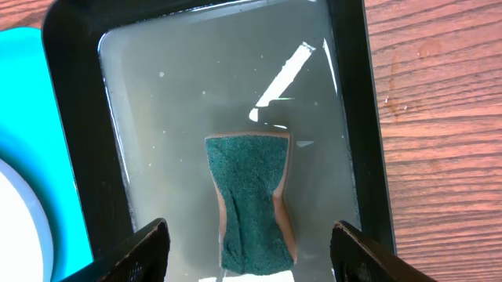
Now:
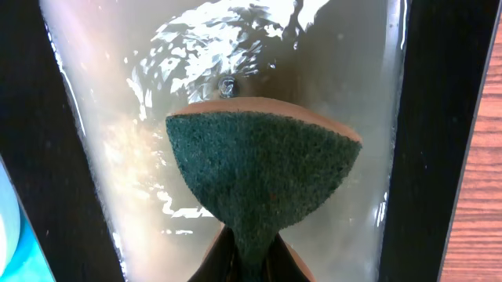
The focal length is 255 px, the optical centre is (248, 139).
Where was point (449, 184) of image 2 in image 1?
[382, 180]
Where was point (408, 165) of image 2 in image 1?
[362, 176]
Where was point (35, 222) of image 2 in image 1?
[92, 240]
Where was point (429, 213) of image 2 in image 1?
[379, 207]
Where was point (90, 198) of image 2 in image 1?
[128, 228]
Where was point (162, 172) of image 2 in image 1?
[182, 203]
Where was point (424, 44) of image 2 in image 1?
[350, 91]
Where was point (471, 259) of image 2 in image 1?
[448, 261]
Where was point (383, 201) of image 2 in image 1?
[357, 211]
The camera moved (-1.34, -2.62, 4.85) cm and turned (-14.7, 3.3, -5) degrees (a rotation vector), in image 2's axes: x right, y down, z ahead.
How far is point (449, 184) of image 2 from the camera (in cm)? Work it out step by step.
Match in image 1: (382, 180)
Lens distortion: small
Without the rotation = (382, 180) rotated by (14.7, -3.3, 5) degrees = (361, 124)
Shift in x = 361 - 449 = -88 px
Pixels from centre = 361 - 248 = 113 px
Depth = (focal length * move right - pixels from centre * move ahead) / shift = (255 * (-1.34) - 113 * 4.85) / (-88) = (-341.7 - 548.05) / (-88) = -889.75 / (-88) = 10.1 cm
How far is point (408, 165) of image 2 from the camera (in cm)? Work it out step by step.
Match in image 1: (362, 176)
Lens distortion: small
Without the rotation = (362, 176) rotated by (14.7, -3.3, 5) degrees = (343, 119)
Shift in x = 343 - 408 = -65 px
Pixels from centre = 343 - 248 = 95 px
Depth = (focal length * move right - pixels from centre * move ahead) / shift = (255 * (-1.34) - 95 * 4.85) / (-65) = (-341.7 - 460.75) / (-65) = -802.45 / (-65) = 12.3 cm
